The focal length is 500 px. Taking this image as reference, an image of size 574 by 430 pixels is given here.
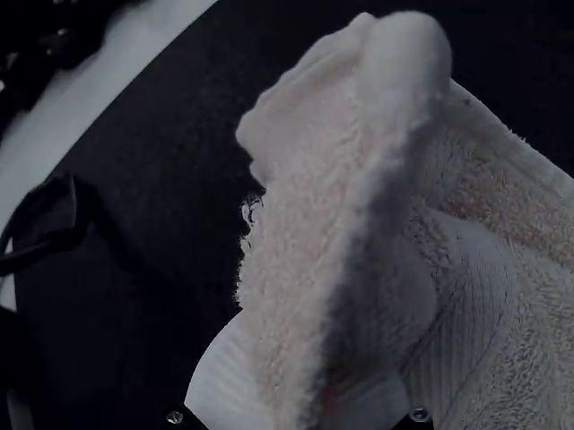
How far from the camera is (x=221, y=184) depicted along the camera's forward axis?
30.2 cm

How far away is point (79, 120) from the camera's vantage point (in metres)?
0.519

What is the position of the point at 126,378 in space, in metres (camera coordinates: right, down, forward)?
(-0.105, 0.097, 0.282)

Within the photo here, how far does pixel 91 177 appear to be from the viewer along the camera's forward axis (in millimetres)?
397

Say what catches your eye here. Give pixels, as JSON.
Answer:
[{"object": "ribbed band", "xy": [467, 286]}]

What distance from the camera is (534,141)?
0.200 m

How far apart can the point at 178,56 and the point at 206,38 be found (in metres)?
0.031

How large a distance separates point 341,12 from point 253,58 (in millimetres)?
73

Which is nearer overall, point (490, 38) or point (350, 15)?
point (490, 38)

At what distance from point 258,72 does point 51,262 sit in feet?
0.786

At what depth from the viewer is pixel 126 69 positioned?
504 mm

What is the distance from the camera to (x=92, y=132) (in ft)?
1.409

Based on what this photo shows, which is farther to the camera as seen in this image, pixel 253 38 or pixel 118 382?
pixel 253 38

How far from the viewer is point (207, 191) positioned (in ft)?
1.005

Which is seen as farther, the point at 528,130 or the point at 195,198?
the point at 195,198

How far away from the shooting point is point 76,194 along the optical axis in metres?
0.378

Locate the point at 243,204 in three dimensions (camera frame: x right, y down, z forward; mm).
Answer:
(-29, -11, 285)

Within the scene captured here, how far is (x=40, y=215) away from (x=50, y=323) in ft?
0.391
